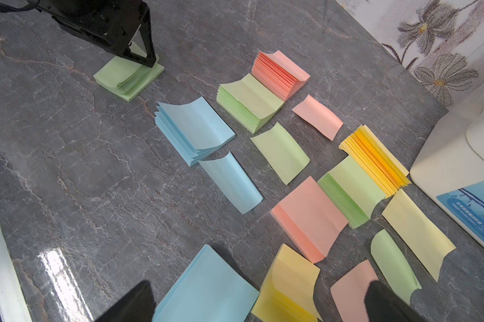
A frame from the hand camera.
If you swept your eyes down from the top edge of the picture, which of the green page at (389, 258) or the pink page at (309, 109) would you come to first?
Answer: the pink page
In the picture, if the blue page at (205, 307) slid a little to the left, would the sideways gap between the blue page at (205, 307) and the green page at (389, 258) widen?
Answer: yes
Reading the image line by line, starting at the top like a page of text, which of the green page at (389, 258) or the blue page at (205, 307) comes later?
Answer: the blue page
If a tool sits on the right side of the green page at (389, 258) in the camera's view and pushes it sideways, will the green page at (389, 258) move away from the gripper?
Answer: no
If the blue page at (205, 307) and the pink page at (309, 109) swapped places, on which side of the blue page at (205, 307) would the pink page at (309, 109) then be in the image, left or right?
Answer: left
Discarding the one that sits higher in the picture, which of the blue page at (205, 307) or the pink page at (309, 109) is kept?
Answer: the blue page
